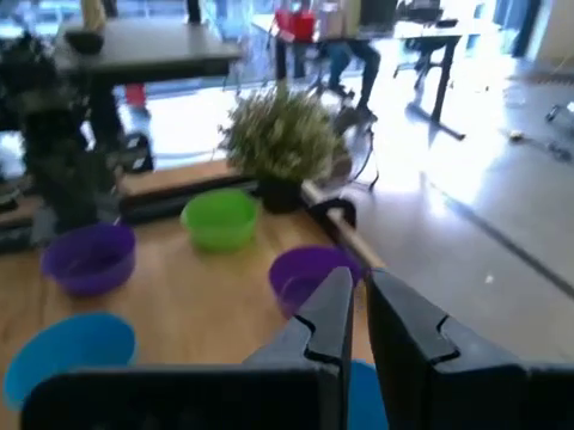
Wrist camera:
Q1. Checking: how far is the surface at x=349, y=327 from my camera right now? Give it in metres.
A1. Around 0.07 metres

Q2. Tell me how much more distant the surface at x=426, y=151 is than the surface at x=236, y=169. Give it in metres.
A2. Around 2.20 metres

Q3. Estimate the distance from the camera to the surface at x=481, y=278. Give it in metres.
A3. Around 1.72 metres

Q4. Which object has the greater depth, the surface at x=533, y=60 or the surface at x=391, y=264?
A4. The surface at x=533, y=60

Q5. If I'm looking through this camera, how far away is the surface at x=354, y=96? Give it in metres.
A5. Around 3.24 metres

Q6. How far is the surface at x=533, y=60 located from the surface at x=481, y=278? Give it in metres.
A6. Around 4.37 metres

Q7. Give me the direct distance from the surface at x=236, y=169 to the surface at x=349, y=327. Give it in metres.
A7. Around 0.55 metres

